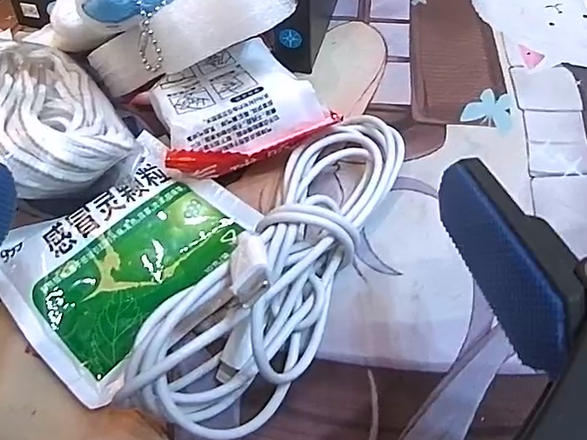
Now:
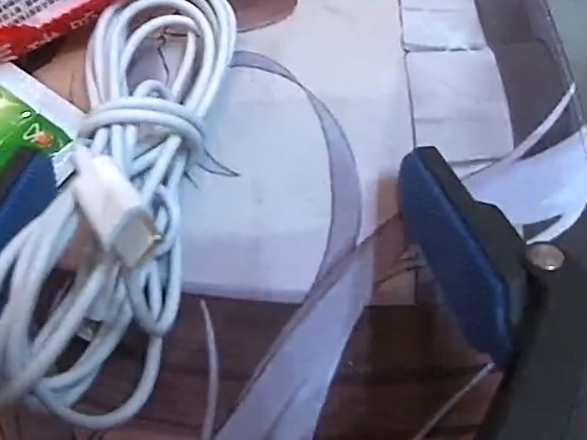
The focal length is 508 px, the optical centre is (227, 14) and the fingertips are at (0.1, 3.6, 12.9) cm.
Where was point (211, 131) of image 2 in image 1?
[377, 238]
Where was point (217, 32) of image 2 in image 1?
[385, 160]
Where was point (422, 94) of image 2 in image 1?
[544, 211]
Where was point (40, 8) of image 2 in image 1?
[248, 139]
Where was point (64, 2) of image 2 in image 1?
[269, 135]
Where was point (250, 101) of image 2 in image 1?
[410, 218]
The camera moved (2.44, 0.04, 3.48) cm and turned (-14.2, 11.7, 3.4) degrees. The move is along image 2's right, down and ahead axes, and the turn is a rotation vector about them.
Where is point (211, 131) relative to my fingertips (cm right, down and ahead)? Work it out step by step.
Match in image 1: (377, 238)
Lens distortion: too large to triangulate
Depth ≈ 13.4 cm
Right of the camera = (x − centre x) × depth ÷ focal length = (211 − 227) × 13.4 ÷ 508 = -0.4 cm
Down from the camera = (y − centre y) × depth ÷ focal length = (131 − 14) × 13.4 ÷ 508 = 3.1 cm
Offset = (right, down, depth) − fingertips = (-0.4, 3.1, 13.4) − (0.1, 3.6, 12.9) = (-0.5, -0.5, 0.5) cm
Between the fingers? maybe
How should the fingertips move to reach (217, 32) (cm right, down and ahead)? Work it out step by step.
Match in image 1: (385, 160)
Lens distortion: too large to triangulate
Depth ≈ 13.9 cm
Right of the camera = (x − centre x) × depth ÷ focal length = (217 − 227) × 13.9 ÷ 508 = -0.3 cm
Down from the camera = (y − centre y) × depth ÷ focal length = (32 − 14) × 13.9 ÷ 508 = 0.5 cm
Offset = (right, down, depth) − fingertips = (-0.3, 0.5, 13.9) − (0.1, 3.6, 12.9) = (-0.4, -3.1, 1.0) cm
Between the fingers? no
